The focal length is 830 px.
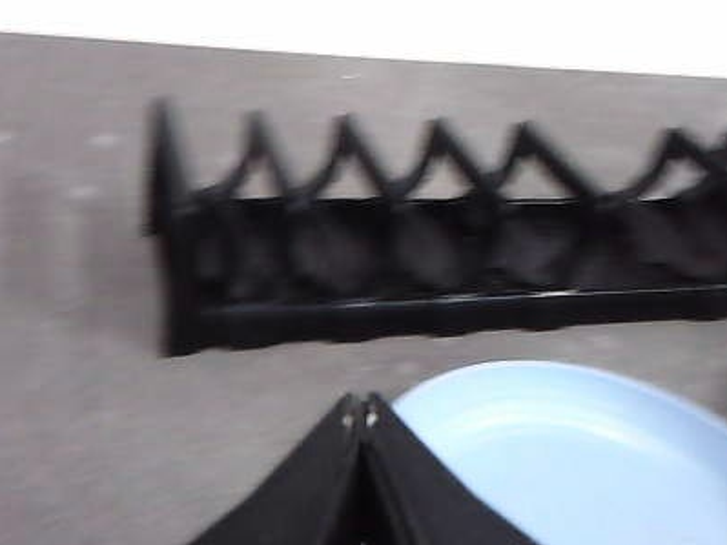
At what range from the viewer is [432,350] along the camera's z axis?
422 mm

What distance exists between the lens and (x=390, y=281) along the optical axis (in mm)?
440

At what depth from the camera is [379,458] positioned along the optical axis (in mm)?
106

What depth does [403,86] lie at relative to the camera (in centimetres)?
73.6

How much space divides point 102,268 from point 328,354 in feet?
0.420

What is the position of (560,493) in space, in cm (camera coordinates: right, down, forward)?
(8.3, 9.3, 35.1)

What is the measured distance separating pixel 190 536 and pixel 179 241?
0.397 ft

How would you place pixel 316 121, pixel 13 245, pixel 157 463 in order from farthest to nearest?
1. pixel 316 121
2. pixel 13 245
3. pixel 157 463

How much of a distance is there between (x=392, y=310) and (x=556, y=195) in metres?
0.233

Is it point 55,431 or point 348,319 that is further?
point 348,319

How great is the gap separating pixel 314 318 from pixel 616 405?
0.147 m

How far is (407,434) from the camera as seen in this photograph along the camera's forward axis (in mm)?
112

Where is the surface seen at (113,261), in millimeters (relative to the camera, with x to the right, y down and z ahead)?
(-131, -6, 435)

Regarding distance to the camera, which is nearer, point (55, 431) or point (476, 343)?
point (55, 431)

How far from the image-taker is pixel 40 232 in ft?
1.463

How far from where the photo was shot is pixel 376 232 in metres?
0.485

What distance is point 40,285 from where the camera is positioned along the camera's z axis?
1.338 feet

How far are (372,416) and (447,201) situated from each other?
0.403 m

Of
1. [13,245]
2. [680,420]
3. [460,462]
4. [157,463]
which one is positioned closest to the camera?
[157,463]

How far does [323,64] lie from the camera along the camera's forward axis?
0.745 m

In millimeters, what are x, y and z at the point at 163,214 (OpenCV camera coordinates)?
(-102, -30, 419)

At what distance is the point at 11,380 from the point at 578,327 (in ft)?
0.955

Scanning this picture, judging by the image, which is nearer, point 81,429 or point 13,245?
point 81,429
